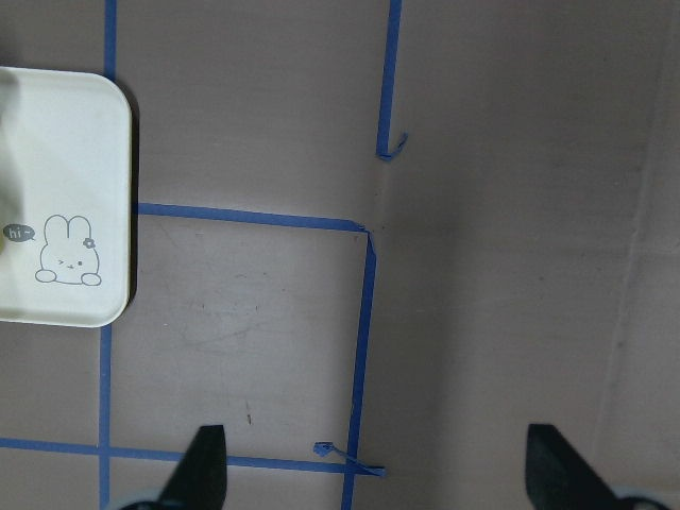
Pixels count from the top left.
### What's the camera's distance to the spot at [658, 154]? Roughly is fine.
About 44cm

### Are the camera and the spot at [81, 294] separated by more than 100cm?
No

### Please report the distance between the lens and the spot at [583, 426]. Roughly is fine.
About 48cm

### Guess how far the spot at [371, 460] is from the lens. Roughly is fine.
About 49cm

